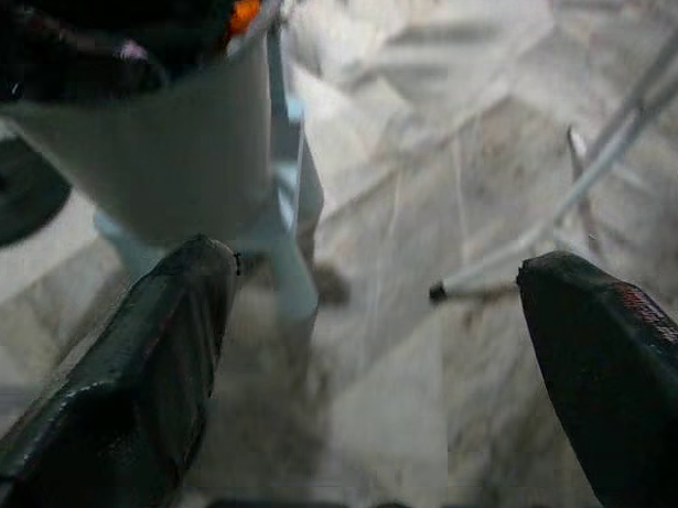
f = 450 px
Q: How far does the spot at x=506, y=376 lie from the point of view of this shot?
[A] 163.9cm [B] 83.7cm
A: [B] 83.7cm
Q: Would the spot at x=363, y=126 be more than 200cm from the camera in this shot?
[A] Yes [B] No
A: [B] No
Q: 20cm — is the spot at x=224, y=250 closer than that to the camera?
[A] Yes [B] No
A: [A] Yes
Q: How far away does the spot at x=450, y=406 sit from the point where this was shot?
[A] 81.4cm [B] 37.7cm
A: [A] 81.4cm
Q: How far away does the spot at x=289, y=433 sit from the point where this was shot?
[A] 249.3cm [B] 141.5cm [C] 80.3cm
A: [C] 80.3cm
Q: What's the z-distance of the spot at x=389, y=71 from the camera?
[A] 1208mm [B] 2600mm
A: [A] 1208mm
